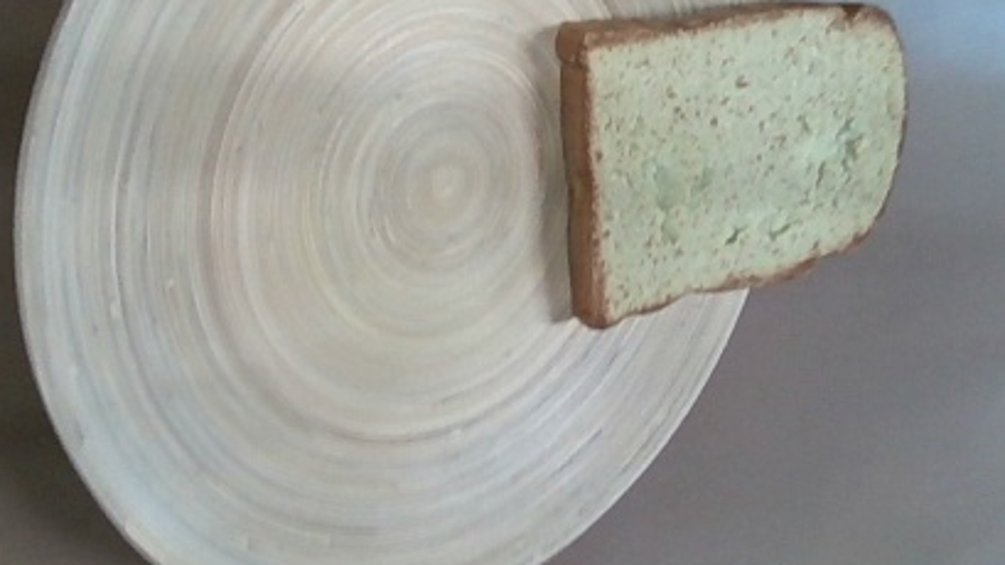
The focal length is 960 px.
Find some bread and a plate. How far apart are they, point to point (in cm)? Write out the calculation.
Bread: pixel (731, 136), depth ~ 35.9 cm
Plate: pixel (325, 389), depth ~ 32.3 cm
Offset across the image ~ 17.5 cm
Depth offset = 35.9 - 32.3 = 3.6 cm
Total distance = sqrt(offset across the image**2 + depth offset**2) = sqrt(17.5**2 + 3.6**2) = 17.9 cm
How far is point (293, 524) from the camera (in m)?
0.316
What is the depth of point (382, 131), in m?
0.312
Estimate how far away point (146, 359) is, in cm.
26.6
